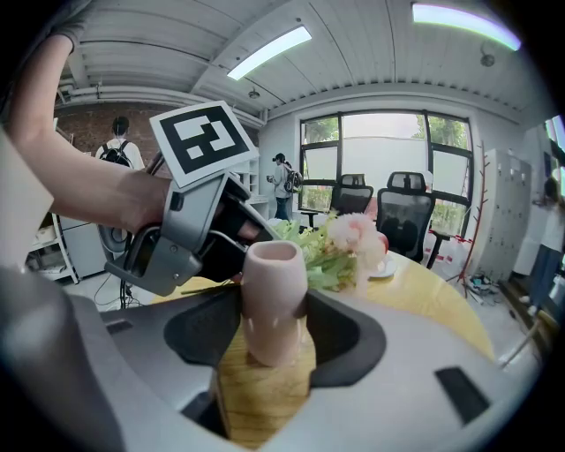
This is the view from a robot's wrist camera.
nearest to cam (the surface at (225, 154)|the surface at (393, 267)) ... The surface at (225, 154).
closest to lens, the surface at (256, 184) or the surface at (320, 156) ... The surface at (320, 156).
the surface at (264, 101) distance from lens ... 2.31 m.
estimated depth of the surface at (304, 185) ... 3.10 m.
